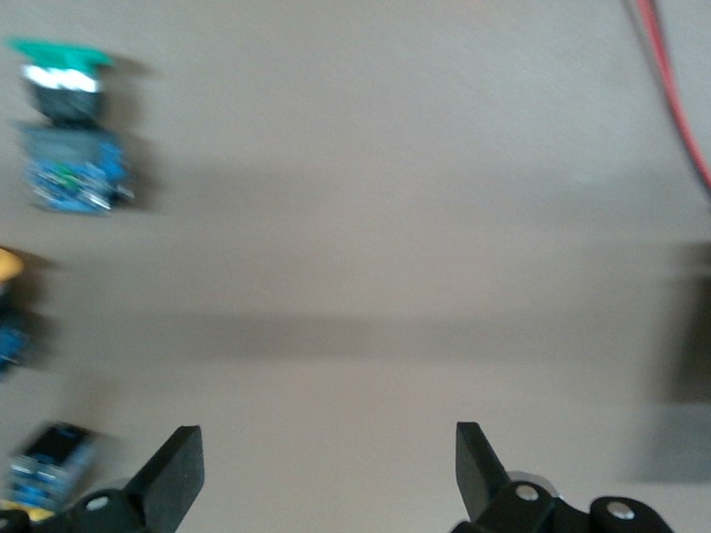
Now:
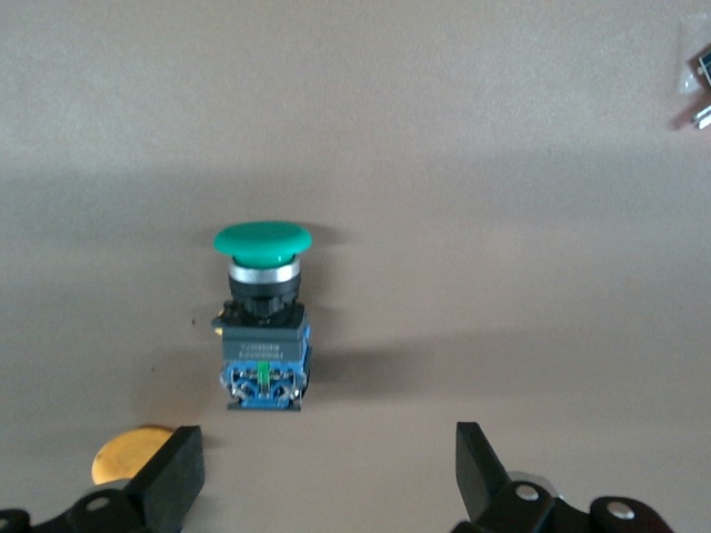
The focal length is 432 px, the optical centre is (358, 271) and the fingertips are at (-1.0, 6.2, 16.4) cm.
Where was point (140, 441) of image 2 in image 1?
out of view
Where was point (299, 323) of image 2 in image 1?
[98, 133]
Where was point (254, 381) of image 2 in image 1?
[60, 184]
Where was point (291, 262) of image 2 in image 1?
[87, 74]
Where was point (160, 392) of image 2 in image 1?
out of view
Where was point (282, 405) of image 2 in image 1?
[90, 211]
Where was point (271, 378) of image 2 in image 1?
[75, 182]
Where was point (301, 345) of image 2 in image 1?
[104, 156]
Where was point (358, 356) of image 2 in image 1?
[168, 184]
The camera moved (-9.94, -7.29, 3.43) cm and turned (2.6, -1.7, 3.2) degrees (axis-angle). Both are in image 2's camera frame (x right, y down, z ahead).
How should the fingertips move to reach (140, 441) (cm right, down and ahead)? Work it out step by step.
Same point in image 1: out of view, so can't triangulate
Depth ≈ 20.8 cm
Right of the camera ≈ -10.6 cm
Down from the camera ≈ 8.3 cm
From the fingertips = (right, down, depth) - fingertips = (-10.6, 8.3, 20.8) - (-1.0, 6.2, 16.4) = (-9.6, 2.1, 4.4) cm
Between the fingers? no
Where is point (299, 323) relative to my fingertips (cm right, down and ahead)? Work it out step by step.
Same point in image 1: (98, 133)
Lens distortion: small
Without the rotation = (98, 133) rotated by (-2.6, 1.7, -3.2) degrees = (112, 170)
Parallax in x = 112 - 299 = -187 px
Pixels from centre = 112 - 358 = -246 px
Depth = (focal length · move right - pixels from centre · move ahead) / parallax = (432 · (-9.94) - (-246) · 3.43) / (-187) = (-4294.08 - (-843.78)) / (-187) = -3450.3 / (-187) = 18.5 cm
Right of the camera = (x - centre x) · depth / focal length = (299 - 358) · 18.5 / 432 = -2.5 cm
Down from the camera = (y - centre y) · depth / focal length = (323 - 271) · 18.5 / 432 = 2.2 cm
From the fingertips = (right, down, depth) - fingertips = (-2.5, 2.2, 18.5) - (-1.0, 6.2, 16.4) = (-1.5, -4.0, 2.1) cm
Between the fingers? no
